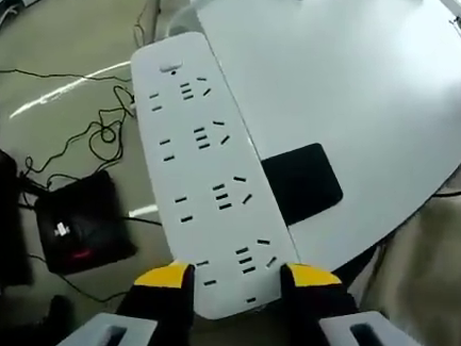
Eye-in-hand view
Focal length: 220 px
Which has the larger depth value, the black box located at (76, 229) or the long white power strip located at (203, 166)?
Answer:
Looks like the black box.
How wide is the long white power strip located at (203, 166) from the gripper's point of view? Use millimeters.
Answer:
72 mm or so.
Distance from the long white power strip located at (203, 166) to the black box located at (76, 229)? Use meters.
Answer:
About 0.875 m, straight-line.
